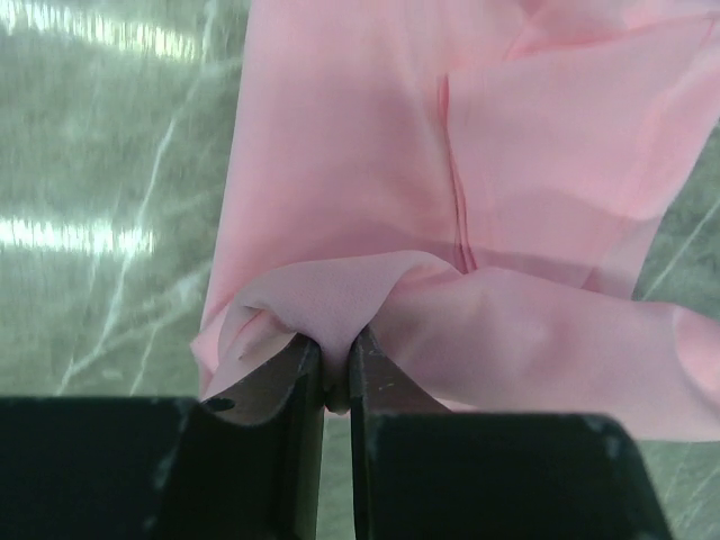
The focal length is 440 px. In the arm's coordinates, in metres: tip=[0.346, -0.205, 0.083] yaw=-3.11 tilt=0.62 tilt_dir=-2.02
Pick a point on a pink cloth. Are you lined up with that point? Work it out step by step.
Pink cloth: at (456, 174)
Going straight down, the gripper lands at: (305, 266)
Offset right in the picture ≈ 0.073 m
Offset up in the picture ≈ 0.041 m
Picture right, in the arm's axes = (cos(yaw), sin(yaw)) = (cos(-3.11), sin(-3.11)) = (-1.000, -0.032)
Picture up, in the arm's axes = (-sin(yaw), cos(yaw)) = (0.032, -1.000)
Move = offset right × picture right + offset up × picture up = 0.073 × (-1.000, -0.032) + 0.041 × (0.032, -1.000) = (-0.072, -0.043) m
New position = tip + move = (0.346, -0.205) + (-0.072, -0.043) = (0.274, -0.248) m
Length of the move = √((-0.072)² + (-0.043)²) = 0.084 m
Lined up (within 0.02 m)? 0.084 ≥ 0.02, so no
